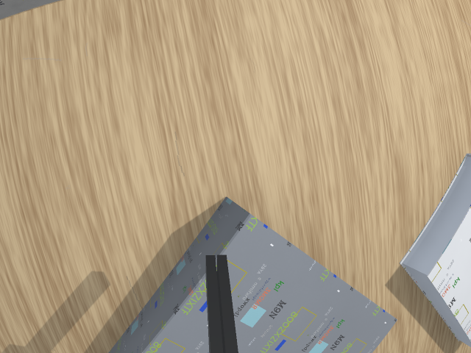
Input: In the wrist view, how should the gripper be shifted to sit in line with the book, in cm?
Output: right 22.2 centimeters, down 6.7 centimeters
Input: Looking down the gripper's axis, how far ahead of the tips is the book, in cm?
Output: approximately 5.4 centimeters
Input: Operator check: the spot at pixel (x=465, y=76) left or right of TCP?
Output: right
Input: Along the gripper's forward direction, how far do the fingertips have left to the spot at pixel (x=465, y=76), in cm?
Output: approximately 15.1 centimeters
